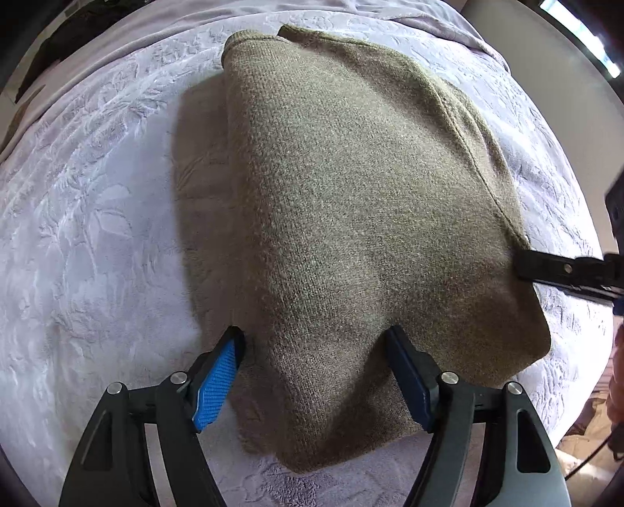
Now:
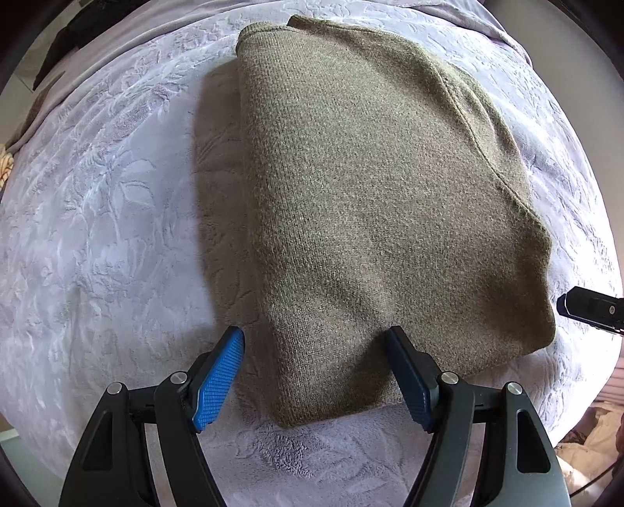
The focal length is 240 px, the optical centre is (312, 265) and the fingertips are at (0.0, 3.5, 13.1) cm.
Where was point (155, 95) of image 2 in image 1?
[132, 113]
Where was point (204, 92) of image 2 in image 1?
[183, 110]
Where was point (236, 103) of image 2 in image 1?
[220, 122]
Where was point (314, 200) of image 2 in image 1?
[325, 240]
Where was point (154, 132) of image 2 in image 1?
[130, 154]
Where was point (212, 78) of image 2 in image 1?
[193, 95]
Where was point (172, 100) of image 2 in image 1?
[150, 118]
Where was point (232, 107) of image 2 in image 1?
[213, 126]
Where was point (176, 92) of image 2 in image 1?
[153, 109]
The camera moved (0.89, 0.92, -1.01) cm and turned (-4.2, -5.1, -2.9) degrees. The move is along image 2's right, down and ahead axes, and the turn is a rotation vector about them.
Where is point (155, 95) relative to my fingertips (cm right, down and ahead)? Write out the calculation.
In image 1: (132, 113)
Lens distortion: too large to triangulate
Estimated depth ≈ 14.0 cm
Right of the camera ≈ -14.2 cm
Down from the camera ≈ -15.4 cm
Offset = (right, down, depth) − fingertips = (-14.2, -15.4, 14.0) − (0.0, 3.5, 13.1) = (-14.2, -18.9, 0.9) cm
Between the fingers? no
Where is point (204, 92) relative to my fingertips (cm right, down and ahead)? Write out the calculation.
In image 1: (183, 110)
Lens distortion: too large to triangulate
Estimated depth ≈ 14.0 cm
Right of the camera ≈ -8.7 cm
Down from the camera ≈ -13.8 cm
Offset = (right, down, depth) − fingertips = (-8.7, -13.8, 14.0) − (0.0, 3.5, 13.1) = (-8.7, -17.3, 0.9) cm
Between the fingers? no
